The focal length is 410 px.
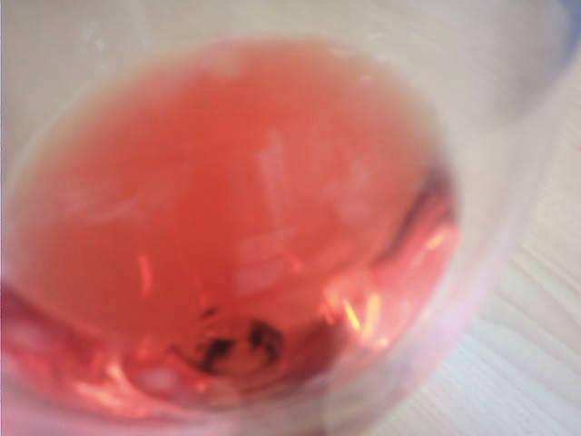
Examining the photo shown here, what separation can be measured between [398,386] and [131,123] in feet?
0.885

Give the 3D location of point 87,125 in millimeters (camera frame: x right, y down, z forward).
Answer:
(-163, -71, 324)

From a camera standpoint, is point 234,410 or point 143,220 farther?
point 143,220

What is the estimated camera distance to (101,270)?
24.0 cm

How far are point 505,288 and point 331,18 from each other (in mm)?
336

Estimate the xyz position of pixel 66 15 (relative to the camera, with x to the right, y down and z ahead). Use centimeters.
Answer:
(-24.4, -21.4, 44.1)

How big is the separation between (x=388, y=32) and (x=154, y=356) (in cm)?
37.6

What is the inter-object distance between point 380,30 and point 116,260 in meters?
0.343

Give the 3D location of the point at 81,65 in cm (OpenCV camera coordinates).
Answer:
(-19.6, -13.8, 37.9)

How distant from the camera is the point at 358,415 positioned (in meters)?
0.191

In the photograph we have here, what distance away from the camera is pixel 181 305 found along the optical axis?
0.224m

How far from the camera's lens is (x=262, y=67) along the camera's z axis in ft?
1.266

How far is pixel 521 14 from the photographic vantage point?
442 millimetres

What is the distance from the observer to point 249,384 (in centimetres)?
19.6

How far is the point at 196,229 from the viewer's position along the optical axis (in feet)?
0.856

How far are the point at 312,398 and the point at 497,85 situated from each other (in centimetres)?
31.3

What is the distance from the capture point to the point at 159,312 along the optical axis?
0.222 metres

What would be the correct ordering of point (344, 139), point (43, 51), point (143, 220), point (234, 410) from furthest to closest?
point (43, 51), point (344, 139), point (143, 220), point (234, 410)

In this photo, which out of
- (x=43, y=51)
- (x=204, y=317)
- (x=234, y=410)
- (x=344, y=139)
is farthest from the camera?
(x=43, y=51)

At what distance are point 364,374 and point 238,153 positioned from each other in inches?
7.15

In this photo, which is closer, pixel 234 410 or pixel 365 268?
pixel 234 410

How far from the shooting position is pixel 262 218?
0.878 ft

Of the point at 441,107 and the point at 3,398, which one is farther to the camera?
the point at 441,107
